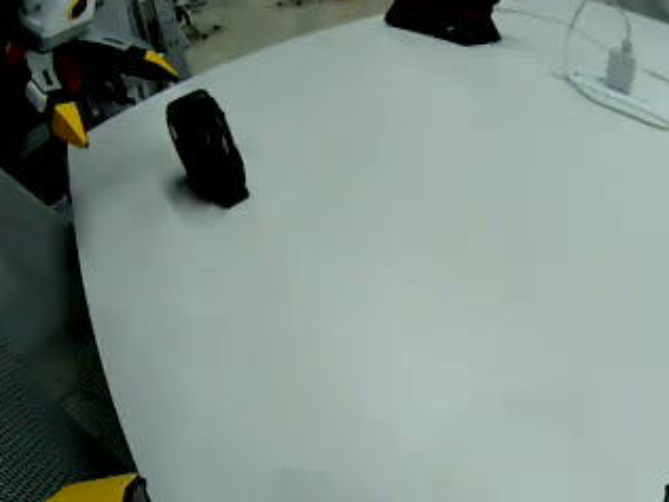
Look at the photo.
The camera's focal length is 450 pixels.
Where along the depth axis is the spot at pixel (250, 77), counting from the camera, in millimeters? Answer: ~576 mm.
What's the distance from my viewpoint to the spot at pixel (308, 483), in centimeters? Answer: ~19.5 cm.
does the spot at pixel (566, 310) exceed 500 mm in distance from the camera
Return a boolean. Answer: False
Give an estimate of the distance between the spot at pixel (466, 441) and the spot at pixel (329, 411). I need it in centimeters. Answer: ~7.1 cm.
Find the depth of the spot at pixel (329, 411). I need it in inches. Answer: ~8.7 in.
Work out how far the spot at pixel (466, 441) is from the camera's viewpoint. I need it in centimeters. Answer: ~19.4 cm.
